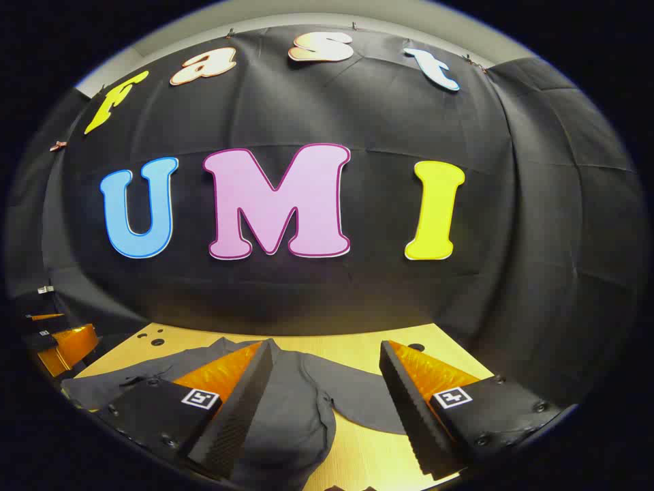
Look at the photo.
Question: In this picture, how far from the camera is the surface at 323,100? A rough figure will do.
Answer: 0.47 meters

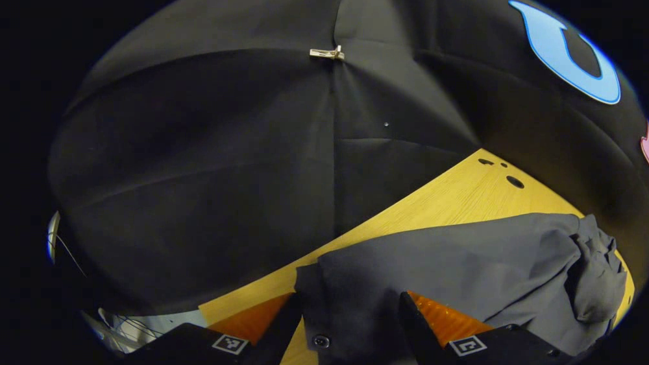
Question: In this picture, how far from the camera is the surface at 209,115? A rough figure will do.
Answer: 0.40 meters

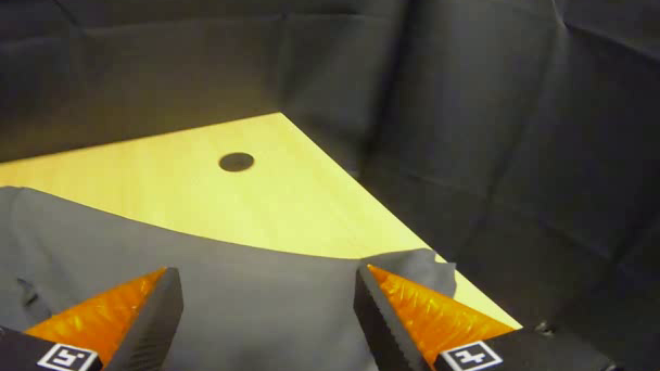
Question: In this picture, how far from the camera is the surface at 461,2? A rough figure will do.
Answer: 0.52 meters

